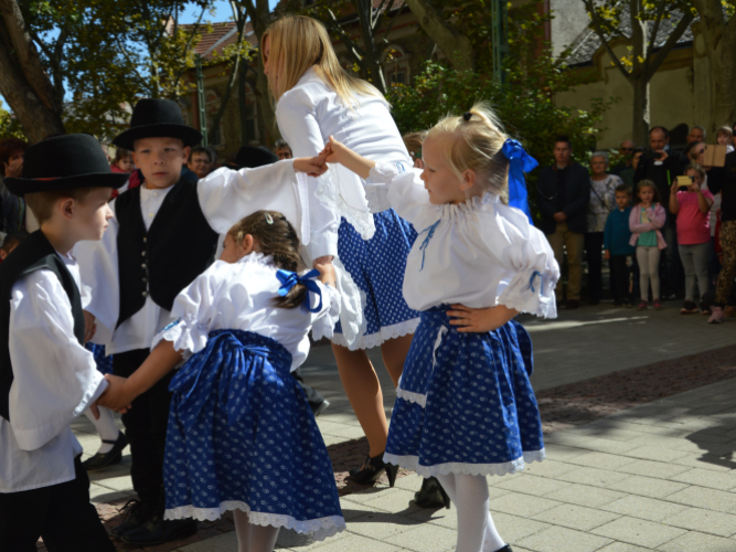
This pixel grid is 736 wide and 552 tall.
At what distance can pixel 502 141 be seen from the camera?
2915 millimetres

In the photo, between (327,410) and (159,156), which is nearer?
(159,156)

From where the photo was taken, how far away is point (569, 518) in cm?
361

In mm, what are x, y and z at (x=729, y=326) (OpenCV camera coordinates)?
(4244, 589, 9296)

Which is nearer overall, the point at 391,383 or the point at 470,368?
the point at 470,368

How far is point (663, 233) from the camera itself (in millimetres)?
11155

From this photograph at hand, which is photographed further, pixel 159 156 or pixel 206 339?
pixel 159 156

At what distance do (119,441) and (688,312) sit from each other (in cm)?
790

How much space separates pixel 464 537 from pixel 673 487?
1.61 metres

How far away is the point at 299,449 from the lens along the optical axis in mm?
2883

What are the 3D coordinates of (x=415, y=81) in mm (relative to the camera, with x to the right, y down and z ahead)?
(731, -3001, 12225)

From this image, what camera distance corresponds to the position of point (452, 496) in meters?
3.03

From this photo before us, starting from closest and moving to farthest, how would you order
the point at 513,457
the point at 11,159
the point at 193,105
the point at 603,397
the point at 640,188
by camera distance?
the point at 513,457 → the point at 603,397 → the point at 11,159 → the point at 640,188 → the point at 193,105

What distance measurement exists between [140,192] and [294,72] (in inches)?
37.8

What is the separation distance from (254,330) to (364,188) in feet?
3.20

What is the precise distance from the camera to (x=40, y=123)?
367 inches

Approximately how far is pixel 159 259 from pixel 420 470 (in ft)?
5.11

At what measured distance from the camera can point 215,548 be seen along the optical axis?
3431 millimetres

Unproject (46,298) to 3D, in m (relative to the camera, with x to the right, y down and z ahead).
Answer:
(-1.01, 0.07, 2.51)

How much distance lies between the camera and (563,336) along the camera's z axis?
362 inches

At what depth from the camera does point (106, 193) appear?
283cm

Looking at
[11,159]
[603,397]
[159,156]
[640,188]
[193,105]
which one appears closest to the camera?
[159,156]

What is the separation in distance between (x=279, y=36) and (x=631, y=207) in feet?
27.5
